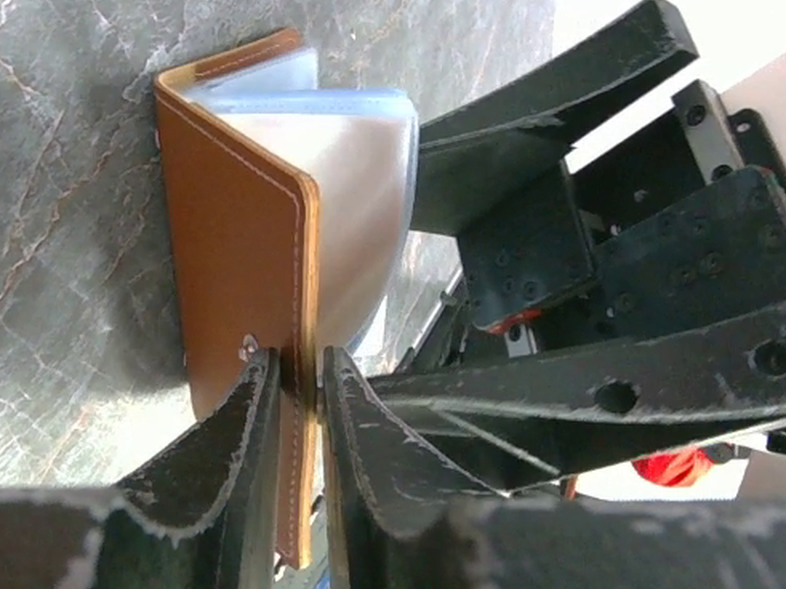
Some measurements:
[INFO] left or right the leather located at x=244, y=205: Left
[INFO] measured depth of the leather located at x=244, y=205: 0.15 meters
